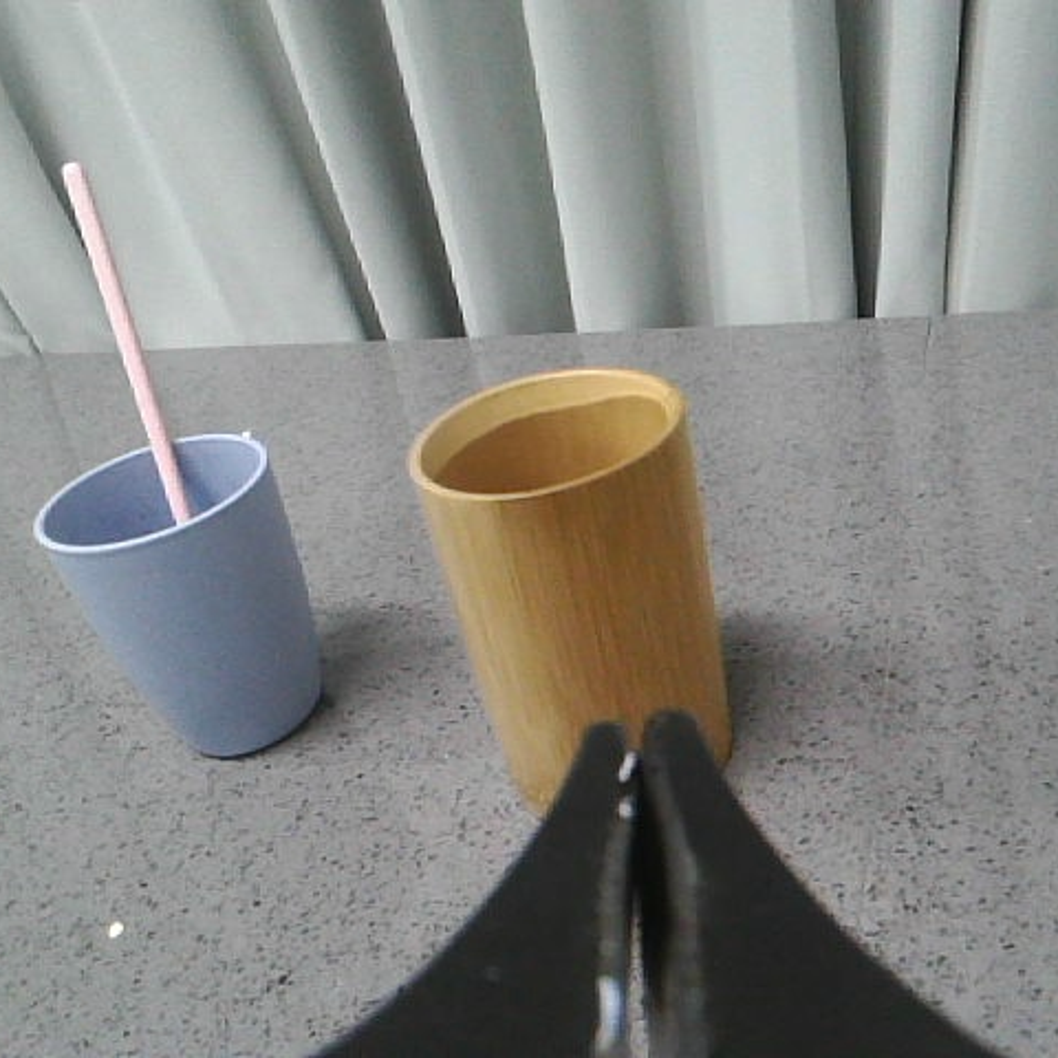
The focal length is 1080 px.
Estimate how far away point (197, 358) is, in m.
0.806
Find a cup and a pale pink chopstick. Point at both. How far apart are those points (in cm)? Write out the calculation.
Cup: pixel (199, 605), depth: about 36.5 cm
Pale pink chopstick: pixel (78, 186), depth: about 39.2 cm
Gap in the image plane: about 15.7 cm
Depth gap = 39.2 - 36.5 = 2.7 cm
Total distance = sqrt(gap in the image plane^2 + depth gap^2) = sqrt(15.7^2 + 2.7^2) = 15.9 cm
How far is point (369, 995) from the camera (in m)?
0.314
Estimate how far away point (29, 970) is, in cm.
34.0
